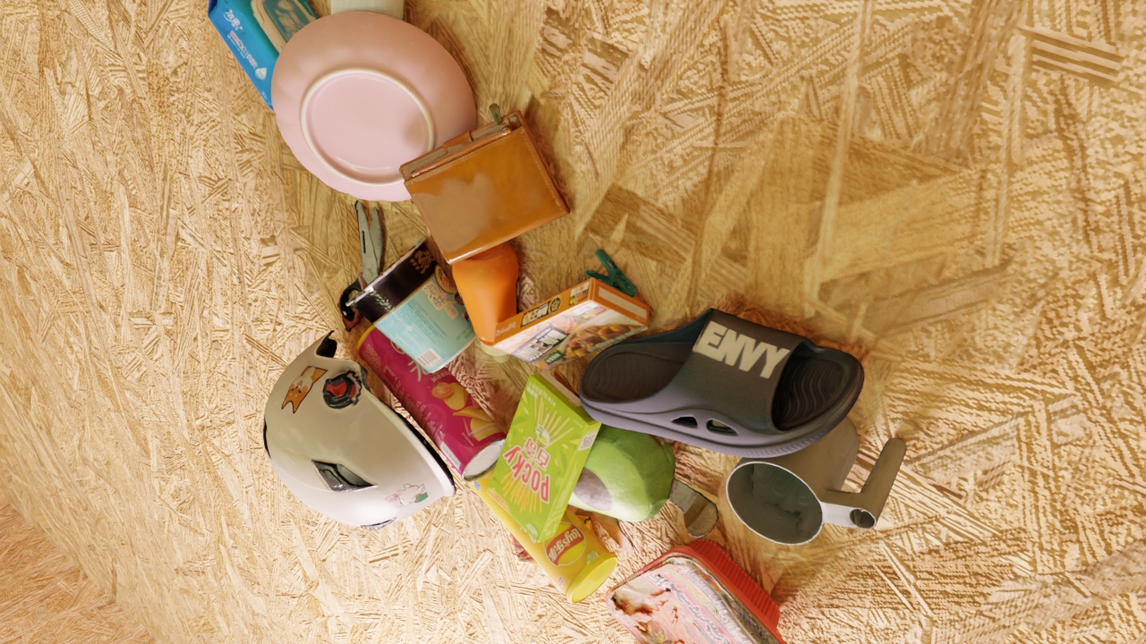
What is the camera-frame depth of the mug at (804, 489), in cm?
68.6
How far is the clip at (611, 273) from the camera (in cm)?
77.4
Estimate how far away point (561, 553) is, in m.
0.91
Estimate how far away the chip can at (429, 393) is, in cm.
94.9
